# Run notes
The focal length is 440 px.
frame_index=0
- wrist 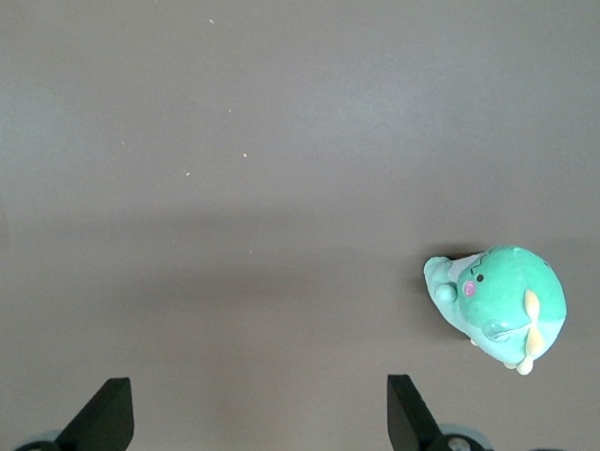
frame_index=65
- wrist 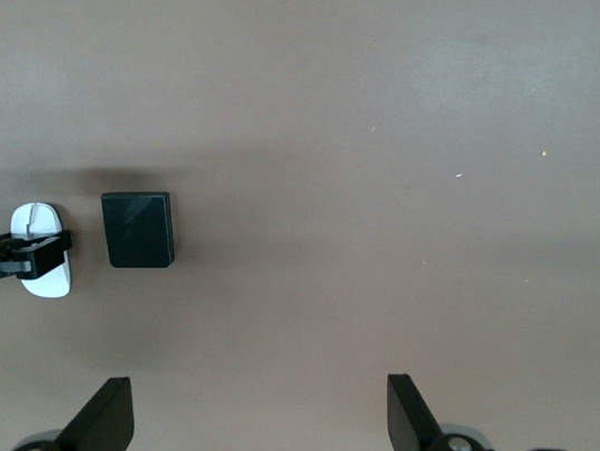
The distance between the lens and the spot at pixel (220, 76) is 17.1 inches.
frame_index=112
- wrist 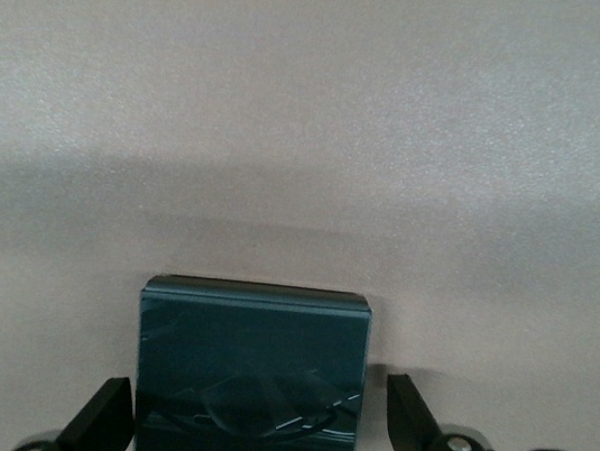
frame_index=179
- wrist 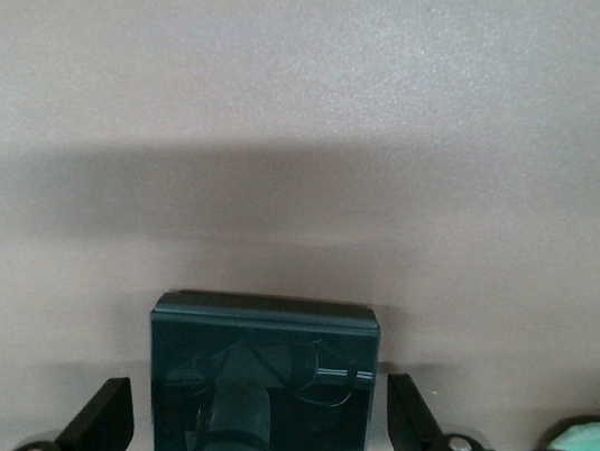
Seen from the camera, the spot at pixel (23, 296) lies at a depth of 5.7 inches.
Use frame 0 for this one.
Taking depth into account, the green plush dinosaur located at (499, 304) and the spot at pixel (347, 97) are 12.2 inches apart.
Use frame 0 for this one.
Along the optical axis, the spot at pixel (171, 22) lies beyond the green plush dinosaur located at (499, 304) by 5.0 inches.
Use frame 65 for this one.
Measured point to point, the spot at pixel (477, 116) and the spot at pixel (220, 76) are 10.1 inches apart.
